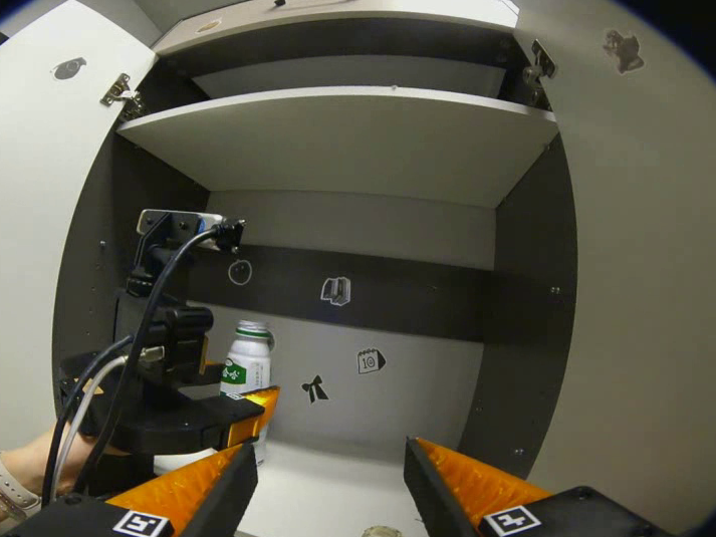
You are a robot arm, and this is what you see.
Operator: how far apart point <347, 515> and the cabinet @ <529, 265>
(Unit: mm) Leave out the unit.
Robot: 344
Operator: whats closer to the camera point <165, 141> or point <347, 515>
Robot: point <347, 515>
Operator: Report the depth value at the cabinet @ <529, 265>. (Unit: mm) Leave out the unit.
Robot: 299
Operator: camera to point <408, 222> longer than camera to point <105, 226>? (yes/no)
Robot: yes
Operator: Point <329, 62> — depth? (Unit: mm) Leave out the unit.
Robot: 364
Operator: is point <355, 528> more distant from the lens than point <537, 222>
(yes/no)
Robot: no
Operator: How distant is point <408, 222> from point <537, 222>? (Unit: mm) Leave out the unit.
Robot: 207
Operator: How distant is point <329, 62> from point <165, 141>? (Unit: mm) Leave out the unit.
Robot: 253
